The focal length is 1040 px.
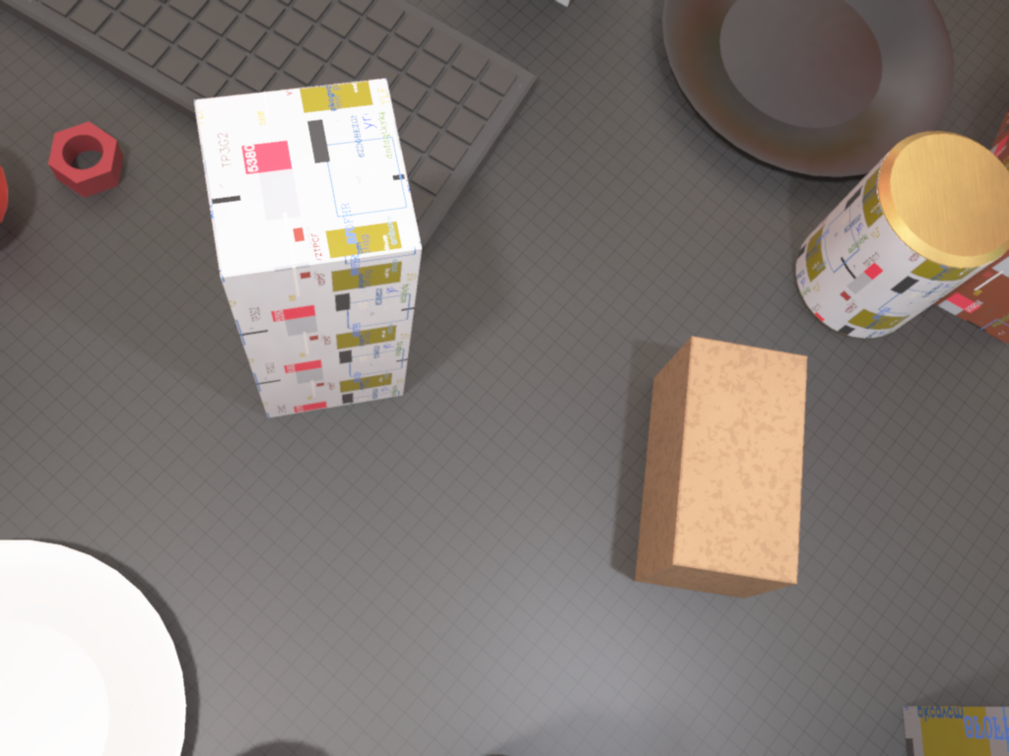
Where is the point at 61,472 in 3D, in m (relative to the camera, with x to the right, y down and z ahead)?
(-0.221, 0.047, 0.517)

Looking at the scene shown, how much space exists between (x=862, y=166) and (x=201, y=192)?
0.38 m

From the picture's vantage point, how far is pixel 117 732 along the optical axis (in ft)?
1.57

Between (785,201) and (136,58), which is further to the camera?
(785,201)

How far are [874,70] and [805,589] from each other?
0.33m

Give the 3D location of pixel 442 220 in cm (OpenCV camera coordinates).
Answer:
(-3.4, -8.8, 57.5)

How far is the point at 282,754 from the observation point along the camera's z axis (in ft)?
1.61

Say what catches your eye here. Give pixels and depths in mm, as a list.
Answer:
- can (907, 234): 495 mm

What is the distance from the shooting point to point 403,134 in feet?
1.90

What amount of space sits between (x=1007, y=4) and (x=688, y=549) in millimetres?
460

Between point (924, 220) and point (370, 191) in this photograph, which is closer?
point (370, 191)

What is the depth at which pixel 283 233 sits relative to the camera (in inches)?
14.44

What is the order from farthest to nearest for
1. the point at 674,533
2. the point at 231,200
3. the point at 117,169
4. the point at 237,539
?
the point at 117,169 > the point at 237,539 > the point at 674,533 > the point at 231,200

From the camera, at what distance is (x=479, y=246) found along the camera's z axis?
1.913 feet

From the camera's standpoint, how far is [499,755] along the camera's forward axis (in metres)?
0.49

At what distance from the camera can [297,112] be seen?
1.252 feet

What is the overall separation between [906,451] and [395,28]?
1.241 ft

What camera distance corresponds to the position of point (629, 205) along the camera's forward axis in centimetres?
60.3
